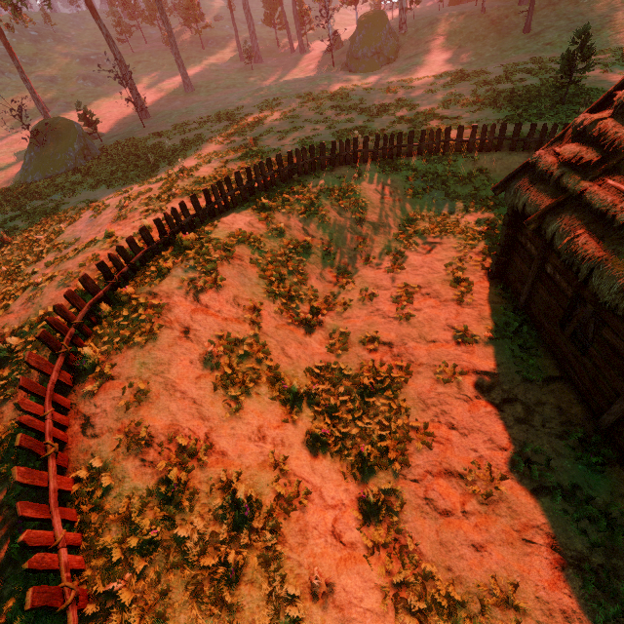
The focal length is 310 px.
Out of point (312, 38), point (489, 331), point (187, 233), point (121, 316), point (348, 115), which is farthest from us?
point (312, 38)

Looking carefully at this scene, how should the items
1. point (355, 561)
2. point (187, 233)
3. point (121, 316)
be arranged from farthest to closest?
point (187, 233), point (121, 316), point (355, 561)

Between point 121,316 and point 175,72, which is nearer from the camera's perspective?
point 121,316

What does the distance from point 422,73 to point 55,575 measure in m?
42.0

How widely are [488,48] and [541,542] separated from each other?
138 feet

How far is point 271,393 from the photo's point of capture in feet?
28.2

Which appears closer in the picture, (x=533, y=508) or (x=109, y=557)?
(x=109, y=557)

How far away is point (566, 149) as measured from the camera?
7.80 meters

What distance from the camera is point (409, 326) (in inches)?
412

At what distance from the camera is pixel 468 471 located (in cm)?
712

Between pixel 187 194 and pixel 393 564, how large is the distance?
617 inches

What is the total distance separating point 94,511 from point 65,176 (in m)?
29.4

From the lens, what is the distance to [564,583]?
5598 mm

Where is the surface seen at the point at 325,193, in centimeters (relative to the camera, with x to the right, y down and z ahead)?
(63, -569, 1498)

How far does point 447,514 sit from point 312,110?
102 ft

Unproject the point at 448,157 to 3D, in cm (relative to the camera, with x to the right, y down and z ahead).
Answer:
(721, -820, 1655)

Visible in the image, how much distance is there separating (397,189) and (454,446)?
494 inches

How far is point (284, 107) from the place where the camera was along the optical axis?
30016 mm

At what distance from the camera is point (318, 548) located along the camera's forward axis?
620cm

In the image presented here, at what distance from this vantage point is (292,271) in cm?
1228

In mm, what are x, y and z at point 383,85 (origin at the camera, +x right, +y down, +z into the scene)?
(7095, -22444, 30891)

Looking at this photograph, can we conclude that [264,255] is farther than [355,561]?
Yes

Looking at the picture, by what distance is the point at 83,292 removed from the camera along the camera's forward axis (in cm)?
963
